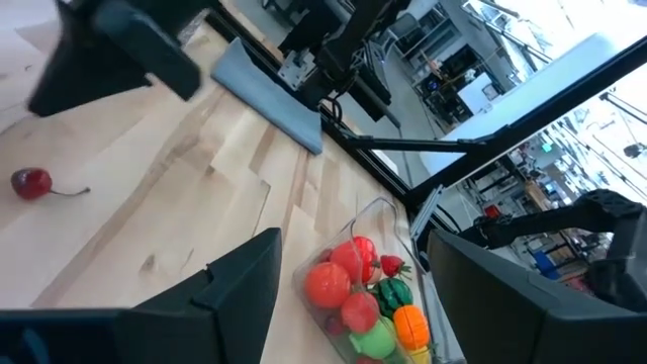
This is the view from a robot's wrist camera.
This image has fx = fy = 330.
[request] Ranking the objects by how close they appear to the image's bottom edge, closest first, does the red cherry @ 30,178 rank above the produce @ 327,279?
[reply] No
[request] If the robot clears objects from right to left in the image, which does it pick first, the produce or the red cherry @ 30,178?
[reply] The produce
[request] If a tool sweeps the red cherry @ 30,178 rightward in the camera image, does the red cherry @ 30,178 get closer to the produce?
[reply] Yes
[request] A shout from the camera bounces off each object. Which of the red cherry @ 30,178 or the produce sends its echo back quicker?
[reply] The red cherry
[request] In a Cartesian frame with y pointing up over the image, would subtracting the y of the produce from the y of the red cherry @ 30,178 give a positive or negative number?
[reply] Positive
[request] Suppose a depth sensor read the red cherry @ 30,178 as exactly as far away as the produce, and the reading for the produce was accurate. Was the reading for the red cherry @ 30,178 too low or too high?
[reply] Too high
